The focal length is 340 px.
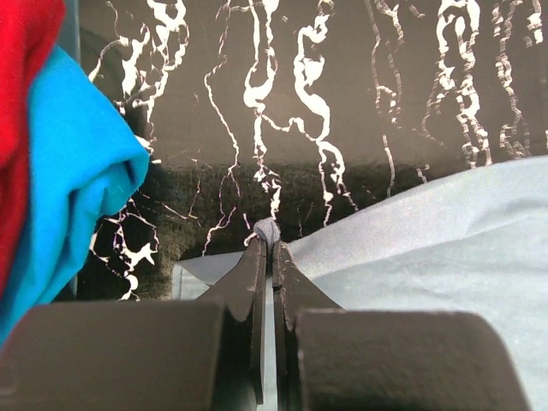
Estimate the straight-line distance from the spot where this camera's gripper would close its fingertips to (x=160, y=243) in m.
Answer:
0.109

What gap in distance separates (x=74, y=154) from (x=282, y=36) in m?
0.193

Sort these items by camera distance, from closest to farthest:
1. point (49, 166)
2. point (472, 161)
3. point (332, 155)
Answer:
point (49, 166)
point (332, 155)
point (472, 161)

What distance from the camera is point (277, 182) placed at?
9.63 inches

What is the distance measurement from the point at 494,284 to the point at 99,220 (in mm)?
291

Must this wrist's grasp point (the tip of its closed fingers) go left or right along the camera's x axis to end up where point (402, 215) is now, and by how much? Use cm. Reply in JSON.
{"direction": "right", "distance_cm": 9.1}

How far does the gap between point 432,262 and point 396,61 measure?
0.162 meters

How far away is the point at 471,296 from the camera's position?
0.829 ft

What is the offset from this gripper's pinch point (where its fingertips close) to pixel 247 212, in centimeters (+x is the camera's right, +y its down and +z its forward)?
(-1.8, -1.6, 9.0)

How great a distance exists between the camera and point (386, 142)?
0.263 m

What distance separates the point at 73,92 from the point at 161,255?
0.418 feet

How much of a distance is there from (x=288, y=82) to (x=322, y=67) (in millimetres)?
31

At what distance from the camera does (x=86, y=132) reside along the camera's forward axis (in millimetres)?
116

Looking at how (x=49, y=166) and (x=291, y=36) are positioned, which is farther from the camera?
(x=291, y=36)

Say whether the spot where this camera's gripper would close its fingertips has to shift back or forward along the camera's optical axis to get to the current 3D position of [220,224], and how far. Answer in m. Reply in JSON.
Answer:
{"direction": "forward", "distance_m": 0.086}

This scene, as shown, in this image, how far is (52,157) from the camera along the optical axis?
111mm

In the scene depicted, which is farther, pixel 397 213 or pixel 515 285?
pixel 515 285

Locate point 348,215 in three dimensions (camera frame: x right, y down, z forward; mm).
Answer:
(55, 5, 253)

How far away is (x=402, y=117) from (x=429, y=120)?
2.5 centimetres

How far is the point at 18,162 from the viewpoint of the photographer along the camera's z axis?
113mm

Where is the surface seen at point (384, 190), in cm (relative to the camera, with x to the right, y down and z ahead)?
(8.5, -1.4, 26.0)

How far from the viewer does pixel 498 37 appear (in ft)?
0.946

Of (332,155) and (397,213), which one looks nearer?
(397,213)

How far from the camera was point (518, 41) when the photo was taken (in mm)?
292

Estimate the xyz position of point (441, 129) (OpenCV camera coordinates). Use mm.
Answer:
(137, -65, 273)

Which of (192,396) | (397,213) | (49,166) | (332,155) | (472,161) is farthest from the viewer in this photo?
(472,161)

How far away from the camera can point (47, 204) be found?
0.354 ft
